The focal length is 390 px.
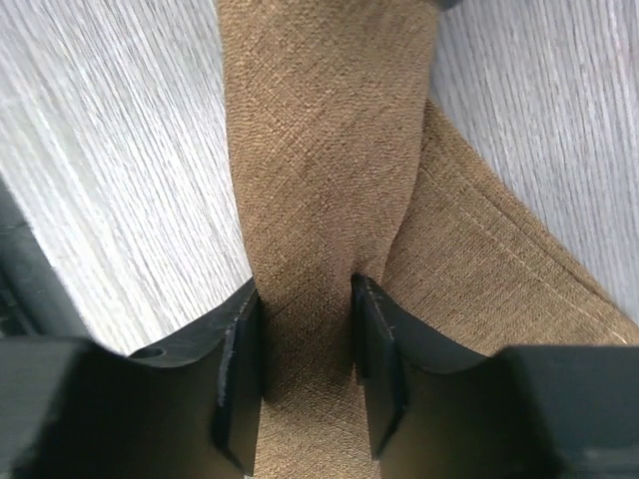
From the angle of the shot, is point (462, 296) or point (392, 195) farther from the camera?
point (462, 296)

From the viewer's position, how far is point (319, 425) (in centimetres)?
13.1

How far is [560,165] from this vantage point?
13.4 cm

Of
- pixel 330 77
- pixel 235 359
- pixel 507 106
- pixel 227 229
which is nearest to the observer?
pixel 235 359

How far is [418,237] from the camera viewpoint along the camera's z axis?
141mm

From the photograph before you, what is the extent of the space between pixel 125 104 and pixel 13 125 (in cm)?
4.7

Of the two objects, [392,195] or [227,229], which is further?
[227,229]

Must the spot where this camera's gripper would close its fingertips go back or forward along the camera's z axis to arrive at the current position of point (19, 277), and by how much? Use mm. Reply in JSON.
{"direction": "forward", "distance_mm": 22}

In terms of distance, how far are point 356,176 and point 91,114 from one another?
0.338ft

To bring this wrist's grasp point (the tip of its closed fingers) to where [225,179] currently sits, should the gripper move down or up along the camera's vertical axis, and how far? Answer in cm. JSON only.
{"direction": "up", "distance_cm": 4.0}

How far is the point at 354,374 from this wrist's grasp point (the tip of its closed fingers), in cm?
3.6

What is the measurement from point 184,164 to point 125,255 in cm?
4.7

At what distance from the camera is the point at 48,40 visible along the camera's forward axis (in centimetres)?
13.7

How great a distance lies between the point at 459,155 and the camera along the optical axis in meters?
0.134

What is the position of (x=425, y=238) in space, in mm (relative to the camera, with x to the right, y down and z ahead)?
(38, 0, 141)

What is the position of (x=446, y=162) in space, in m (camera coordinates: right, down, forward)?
(0.043, -0.026, 0.134)

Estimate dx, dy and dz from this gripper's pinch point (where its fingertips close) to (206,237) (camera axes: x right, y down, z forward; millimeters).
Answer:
(-42, -19, 5)

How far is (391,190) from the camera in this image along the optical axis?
12.5 cm

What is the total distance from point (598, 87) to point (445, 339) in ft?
0.341

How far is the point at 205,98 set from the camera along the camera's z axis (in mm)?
138

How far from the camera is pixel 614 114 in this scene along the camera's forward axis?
0.128m

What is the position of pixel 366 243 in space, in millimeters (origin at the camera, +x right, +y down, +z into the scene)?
(15, 2, 128)

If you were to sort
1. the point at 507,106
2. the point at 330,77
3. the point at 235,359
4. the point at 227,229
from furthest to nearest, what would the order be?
the point at 227,229, the point at 507,106, the point at 330,77, the point at 235,359

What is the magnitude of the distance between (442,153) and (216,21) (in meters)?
0.089

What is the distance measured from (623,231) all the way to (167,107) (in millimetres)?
170

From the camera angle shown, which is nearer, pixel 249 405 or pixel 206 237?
pixel 249 405

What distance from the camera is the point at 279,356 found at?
0.124m
